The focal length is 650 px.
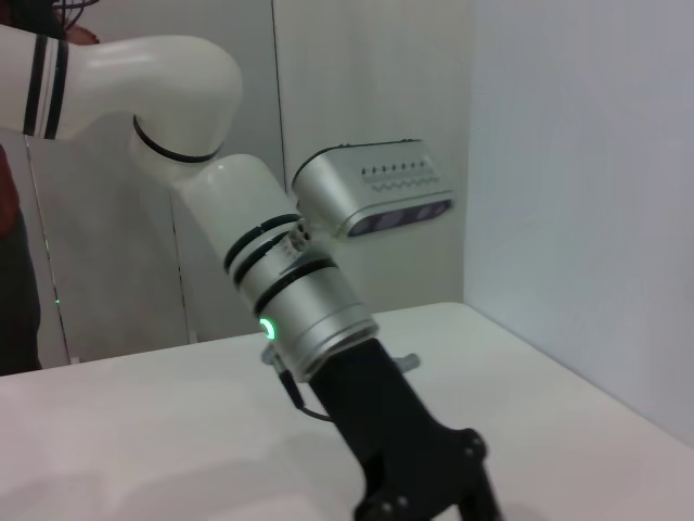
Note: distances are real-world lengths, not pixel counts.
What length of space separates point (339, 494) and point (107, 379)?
0.30m

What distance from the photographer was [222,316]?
199.9 cm

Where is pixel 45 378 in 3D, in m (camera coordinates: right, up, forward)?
(-0.314, -0.117, 0.673)

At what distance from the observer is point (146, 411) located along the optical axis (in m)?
0.61

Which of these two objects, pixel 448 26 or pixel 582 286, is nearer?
pixel 582 286

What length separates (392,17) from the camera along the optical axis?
1253 millimetres

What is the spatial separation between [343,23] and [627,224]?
3.371 ft

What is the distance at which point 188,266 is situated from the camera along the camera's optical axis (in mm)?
1907

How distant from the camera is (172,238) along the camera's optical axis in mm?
1861

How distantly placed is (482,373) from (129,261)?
139.2 cm

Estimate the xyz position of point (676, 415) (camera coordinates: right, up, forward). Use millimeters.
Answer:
(271, -129, 559)

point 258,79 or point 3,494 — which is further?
point 258,79

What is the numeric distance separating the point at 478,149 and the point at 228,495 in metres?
0.49

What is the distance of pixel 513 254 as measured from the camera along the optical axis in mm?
744

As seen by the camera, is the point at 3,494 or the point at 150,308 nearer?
the point at 3,494

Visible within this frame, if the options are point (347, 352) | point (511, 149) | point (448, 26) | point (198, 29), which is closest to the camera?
point (347, 352)

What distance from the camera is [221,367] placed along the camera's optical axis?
684mm

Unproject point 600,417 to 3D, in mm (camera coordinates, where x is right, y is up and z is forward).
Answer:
(220, -139, 593)

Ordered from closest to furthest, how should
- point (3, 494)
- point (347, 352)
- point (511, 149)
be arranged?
1. point (347, 352)
2. point (3, 494)
3. point (511, 149)

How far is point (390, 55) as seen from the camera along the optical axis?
1271 millimetres

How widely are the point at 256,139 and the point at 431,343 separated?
1.25 metres

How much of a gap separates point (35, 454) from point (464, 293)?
0.52 metres

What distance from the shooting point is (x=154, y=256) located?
185.6 centimetres
